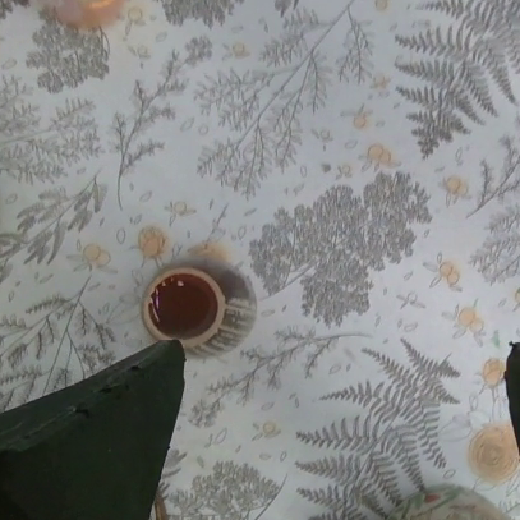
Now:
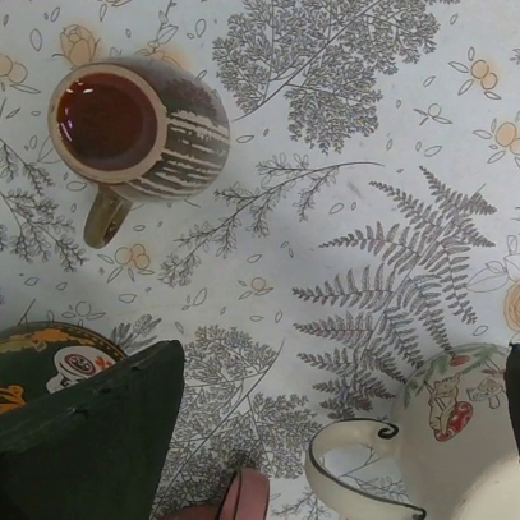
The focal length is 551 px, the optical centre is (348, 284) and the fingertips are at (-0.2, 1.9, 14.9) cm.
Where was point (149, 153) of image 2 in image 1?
[210, 328]
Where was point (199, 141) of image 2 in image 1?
[241, 318]
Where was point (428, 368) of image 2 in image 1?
[406, 505]
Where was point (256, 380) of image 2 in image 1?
[260, 511]
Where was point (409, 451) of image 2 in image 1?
out of view
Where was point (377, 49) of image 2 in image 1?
[370, 252]
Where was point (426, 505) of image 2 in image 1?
out of view
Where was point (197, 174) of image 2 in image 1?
[235, 341]
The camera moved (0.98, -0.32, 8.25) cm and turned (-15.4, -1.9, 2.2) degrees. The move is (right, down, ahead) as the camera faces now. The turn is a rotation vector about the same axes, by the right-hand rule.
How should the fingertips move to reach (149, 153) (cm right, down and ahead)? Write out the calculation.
Match in image 1: (210, 328)
Lens distortion: small
Corrected for the turn = (210, 328) rotated by (15.4, 1.9, -2.2) degrees = (227, 184)
Disparity in x = 227 - 149 = 78 px
Pixels from centre = 227 - 348 = -121 px
Depth = (focal length · move right - pixels from centre · move ahead) / disparity = (551 · 0.98 - (-121) · 8.25) / 78 = (539.98 - (-998.25)) / 78 = 1538.23 / 78 = 19.7 cm
Right of the camera = (x - centre x) · depth / focal length = (149 - 348) · 19.7 / 551 = -7.1 cm
Down from the camera = (y - centre y) · depth / focal length = (153 - 284) · 19.7 / 551 = -4.7 cm
Offset = (right, down, depth) - fingertips = (-7.1, -4.7, 19.7) - (-0.2, 1.9, 14.9) = (-6.9, -6.6, 4.8) cm
Would the fingertips close on that exact spot? no
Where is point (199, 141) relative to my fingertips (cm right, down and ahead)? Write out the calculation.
Match in image 1: (241, 318)
Lens distortion: small
Corrected for the turn = (241, 318) rotated by (15.4, 1.9, -2.2) degrees = (257, 172)
Disparity in x = 257 - 199 = 58 px
Pixels from centre = 257 - 348 = -91 px
Depth = (focal length · move right - pixels from centre · move ahead) / disparity = (551 · 0.98 - (-91) · 8.25) / 58 = (539.98 - (-750.75)) / 58 = 1290.73 / 58 = 22.3 cm
Right of the camera = (x - centre x) · depth / focal length = (199 - 348) · 22.3 / 551 = -6.0 cm
Down from the camera = (y - centre y) · depth / focal length = (141 - 284) · 22.3 / 551 = -5.8 cm
Offset = (right, down, depth) - fingertips = (-6.0, -5.8, 22.3) - (-0.2, 1.9, 14.9) = (-5.8, -7.7, 7.4) cm
Would the fingertips close on that exact spot? no
